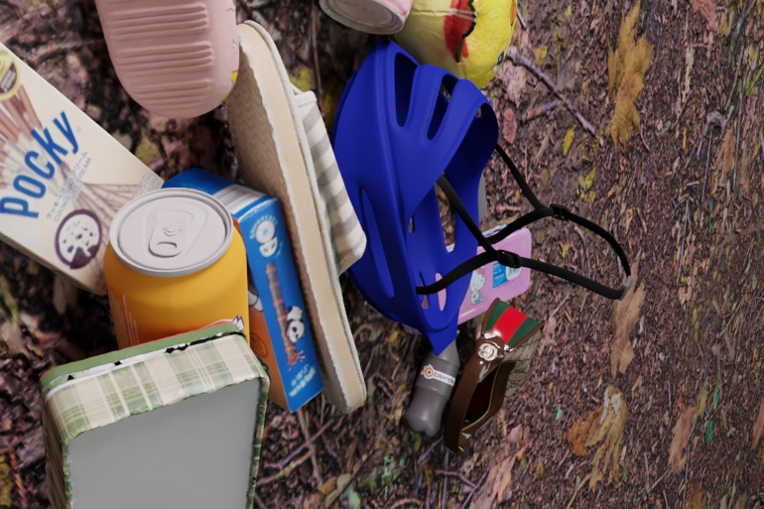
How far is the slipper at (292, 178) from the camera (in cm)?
59.4
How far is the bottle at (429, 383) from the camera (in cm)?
88.4
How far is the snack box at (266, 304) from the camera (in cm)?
59.4
